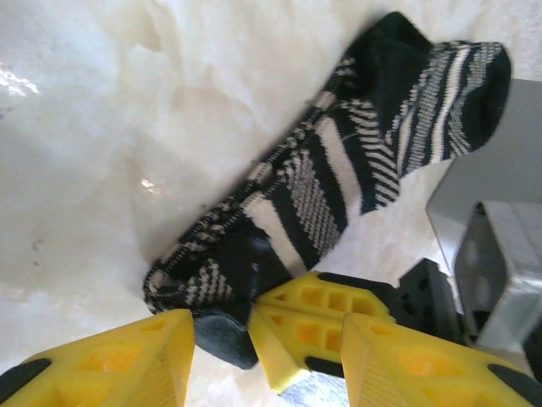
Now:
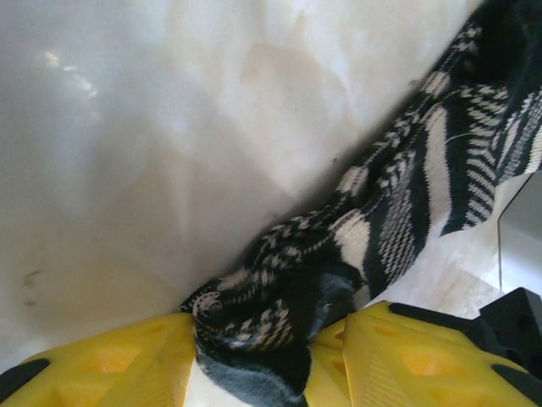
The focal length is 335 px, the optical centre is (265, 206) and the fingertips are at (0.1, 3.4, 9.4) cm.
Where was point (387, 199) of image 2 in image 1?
[284, 184]
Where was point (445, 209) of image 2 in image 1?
[357, 193]
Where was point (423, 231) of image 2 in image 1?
[341, 211]
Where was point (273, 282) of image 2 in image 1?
[204, 250]
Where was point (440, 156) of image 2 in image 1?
[340, 152]
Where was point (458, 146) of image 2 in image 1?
[353, 143]
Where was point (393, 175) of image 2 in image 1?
[288, 166]
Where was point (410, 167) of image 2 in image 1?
[306, 161]
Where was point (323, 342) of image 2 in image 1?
[264, 302]
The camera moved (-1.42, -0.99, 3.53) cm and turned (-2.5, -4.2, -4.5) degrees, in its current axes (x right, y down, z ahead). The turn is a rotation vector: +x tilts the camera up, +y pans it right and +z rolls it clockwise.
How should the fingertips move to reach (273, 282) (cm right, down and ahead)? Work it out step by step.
Match in image 1: (204, 250)
Lens distortion: small
Corrected for the turn = (204, 250) rotated by (2.5, 4.2, 4.5) degrees = (227, 231)
Shift in y = 231 - 282 = -51 px
Pixels from centre = 231 - 206 = 25 px
Depth = (focal length * move down - pixels from centre * move ahead) / shift = (335 * (-0.99) - 25 * 3.53) / (-51) = (-331.65 - 88.25) / (-51) = -419.9 / (-51) = 8.2 cm
Right of the camera = (x - centre x) * depth / focal length = (273 - 265) * 8.2 / 335 = 0.2 cm
Down from the camera = (y - centre y) * depth / focal length = (282 - 206) * 8.2 / 335 = 1.9 cm
Offset = (right, down, depth) - fingertips = (0.2, 1.9, 8.2) - (0.1, 3.4, 9.4) = (0.1, -1.5, -1.2) cm
Between the fingers? no
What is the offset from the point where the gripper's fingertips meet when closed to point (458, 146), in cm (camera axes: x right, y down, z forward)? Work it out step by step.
Match in image 1: (353, 143)
Lens distortion: small
Corrected for the turn = (353, 143) rotated by (2.5, 4.2, 4.5) degrees = (386, 134)
Shift in x = 386 - 458 = -72 px
Pixels from centre = 386 - 265 = 121 px
Depth = (focal length * move right - pixels from centre * move ahead) / shift = (335 * (-1.42) - 121 * 3.53) / (-72) = (-475.7 - 427.13) / (-72) = -902.83 / (-72) = 12.5 cm
Right of the camera = (x - centre x) * depth / focal length = (458 - 265) * 12.5 / 335 = 7.2 cm
Down from the camera = (y - centre y) * depth / focal length = (146 - 206) * 12.5 / 335 = -2.2 cm
Offset = (right, down, depth) - fingertips = (7.2, -2.2, 12.5) - (0.1, 3.4, 9.4) = (7.1, -5.6, 3.1) cm
Between the fingers? no
